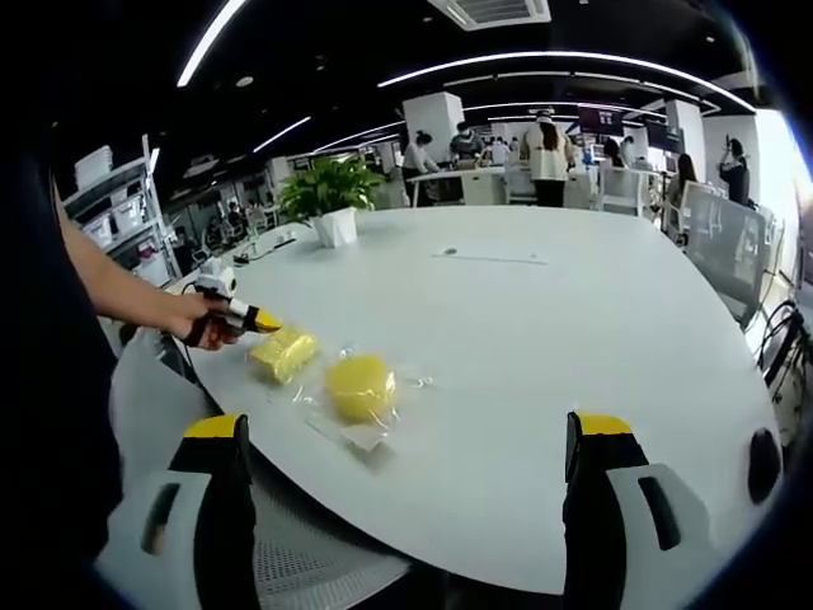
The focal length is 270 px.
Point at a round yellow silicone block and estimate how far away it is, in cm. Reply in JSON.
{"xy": [360, 381], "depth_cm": 27.8}
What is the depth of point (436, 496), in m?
0.19
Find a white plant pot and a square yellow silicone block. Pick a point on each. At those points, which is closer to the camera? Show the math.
White plant pot: at (334, 228), depth ≈ 87.6 cm
Square yellow silicone block: at (288, 348), depth ≈ 35.9 cm
Depths: 35.9 < 87.6
Closer: square yellow silicone block
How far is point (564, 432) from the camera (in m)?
0.21
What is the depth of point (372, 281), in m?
0.60
